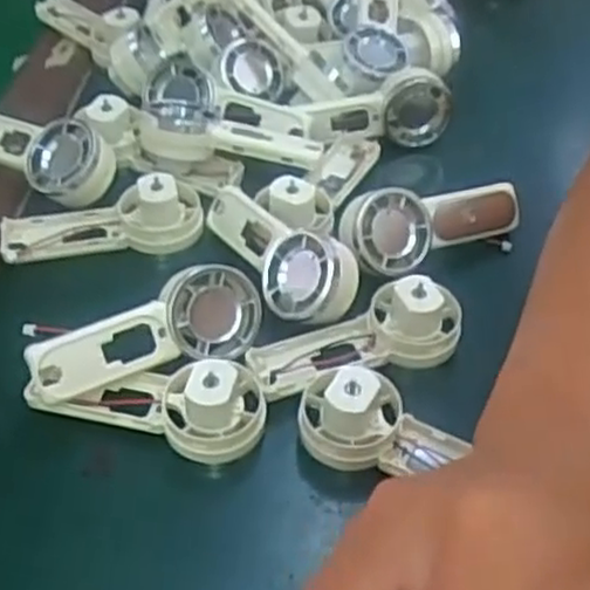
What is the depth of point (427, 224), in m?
0.377
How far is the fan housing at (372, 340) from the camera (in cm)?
34.8
